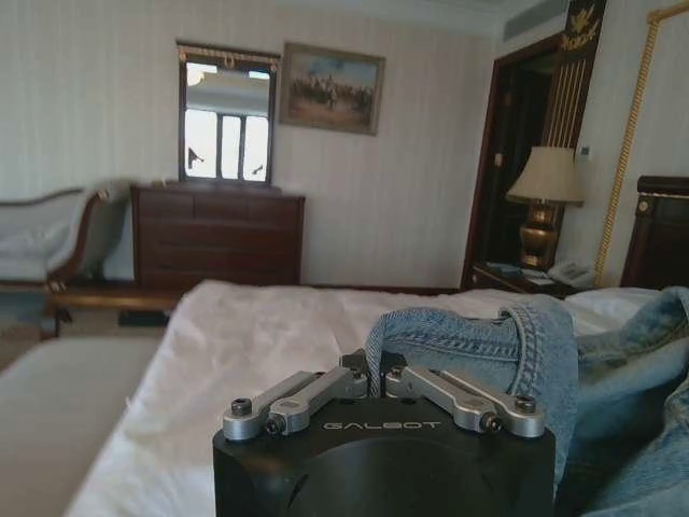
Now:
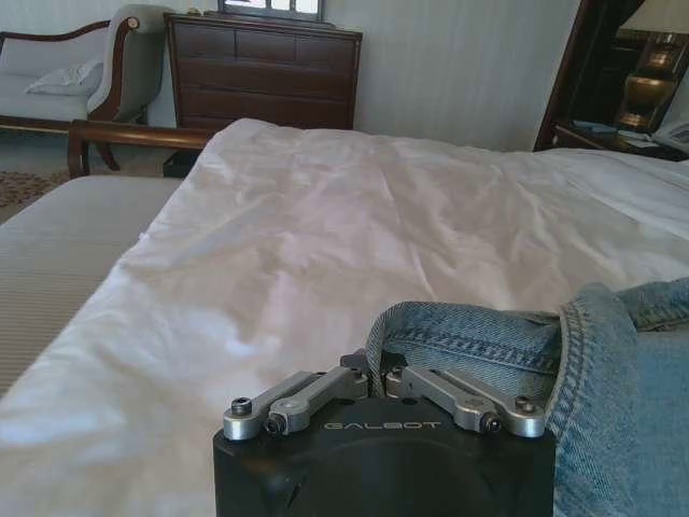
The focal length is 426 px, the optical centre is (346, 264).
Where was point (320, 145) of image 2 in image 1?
[276, 305]
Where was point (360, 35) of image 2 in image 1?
[303, 197]
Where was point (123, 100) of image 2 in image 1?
[84, 259]
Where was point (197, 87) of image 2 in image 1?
[156, 244]
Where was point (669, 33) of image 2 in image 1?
[542, 199]
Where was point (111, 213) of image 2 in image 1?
[85, 377]
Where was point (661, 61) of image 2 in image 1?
[542, 217]
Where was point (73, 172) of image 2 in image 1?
[44, 336]
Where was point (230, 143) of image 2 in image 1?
[200, 308]
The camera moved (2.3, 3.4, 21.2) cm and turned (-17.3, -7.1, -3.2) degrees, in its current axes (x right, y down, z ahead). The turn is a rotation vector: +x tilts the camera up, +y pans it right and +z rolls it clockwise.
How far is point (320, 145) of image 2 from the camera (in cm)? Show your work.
In image 1: (276, 305)
Lens distortion: small
With the camera's turn undone = (276, 305) rotated by (17.3, 7.1, 3.2) degrees = (330, 173)
Shift in y = 173 - 145 = 28 px
Pixels from centre = 173 - 264 = -91 px
Depth = (focal length * move down - pixels from centre * move ahead) / shift = (426 * 3.4 - (-91) * 21.2) / 28 = (1448.4 - (-1929.2)) / 28 = 3377.6 / 28 = 120.6 cm
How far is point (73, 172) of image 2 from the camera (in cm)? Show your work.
In image 1: (44, 336)
Lens distortion: small
With the camera's turn undone = (44, 336) rotated by (17.3, 7.1, 3.2) degrees = (117, 191)
Shift in x = 117 - 73 = 44 px
Pixels from centre = 117 - 346 = -229 px
Depth = (focal length * move right - pixels from centre * move ahead) / shift = (426 * 2.3 - (-229) * 21.2) / 44 = (979.8 - (-4854.8)) / 44 = 5834.6 / 44 = 132.6 cm
